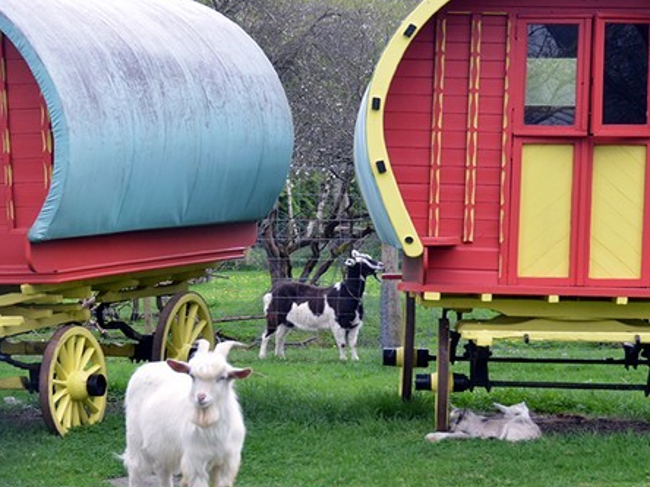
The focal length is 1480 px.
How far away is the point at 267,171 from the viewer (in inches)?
572

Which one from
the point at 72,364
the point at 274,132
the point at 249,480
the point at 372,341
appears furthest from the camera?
the point at 372,341

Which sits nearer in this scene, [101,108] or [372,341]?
[101,108]

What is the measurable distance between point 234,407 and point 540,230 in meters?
4.06

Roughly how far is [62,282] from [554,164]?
388 cm

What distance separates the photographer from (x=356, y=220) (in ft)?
56.3

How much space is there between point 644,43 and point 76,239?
4.63 meters

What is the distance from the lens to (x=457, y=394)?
13.9 m

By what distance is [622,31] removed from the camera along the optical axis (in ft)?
37.3

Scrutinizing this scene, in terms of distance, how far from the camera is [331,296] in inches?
658

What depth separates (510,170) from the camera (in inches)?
447

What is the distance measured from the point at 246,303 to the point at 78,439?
415 inches

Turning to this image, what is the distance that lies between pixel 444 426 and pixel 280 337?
5.66 m

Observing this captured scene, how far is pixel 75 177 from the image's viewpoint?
35.5 ft

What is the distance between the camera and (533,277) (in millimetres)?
11375

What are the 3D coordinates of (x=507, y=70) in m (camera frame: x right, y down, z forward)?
(1.39, -1.32, 11.39)

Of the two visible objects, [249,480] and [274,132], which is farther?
[274,132]

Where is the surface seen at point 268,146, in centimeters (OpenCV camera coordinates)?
(-55, -94, 1443)

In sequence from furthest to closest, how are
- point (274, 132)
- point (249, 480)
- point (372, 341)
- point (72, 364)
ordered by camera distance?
point (372, 341) > point (274, 132) > point (72, 364) > point (249, 480)

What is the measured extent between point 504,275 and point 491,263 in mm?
136

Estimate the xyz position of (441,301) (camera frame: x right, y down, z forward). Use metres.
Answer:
(0.91, 0.46, 11.62)

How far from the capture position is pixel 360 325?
56.1ft
